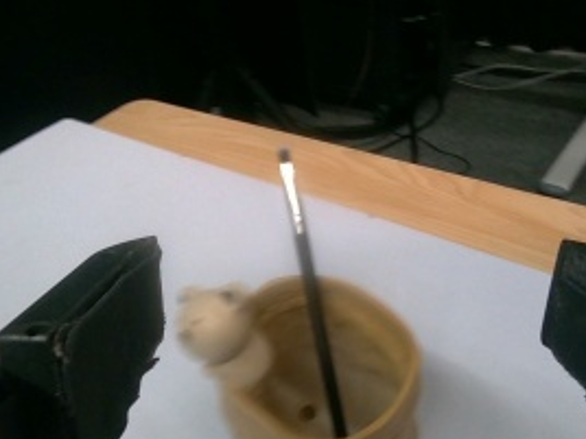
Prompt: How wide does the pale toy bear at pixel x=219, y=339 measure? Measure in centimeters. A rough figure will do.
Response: Around 2 centimeters.

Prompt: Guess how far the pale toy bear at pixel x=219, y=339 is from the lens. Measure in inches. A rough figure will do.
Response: Around 6 inches.

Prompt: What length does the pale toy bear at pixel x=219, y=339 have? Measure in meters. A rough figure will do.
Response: Around 0.04 meters.

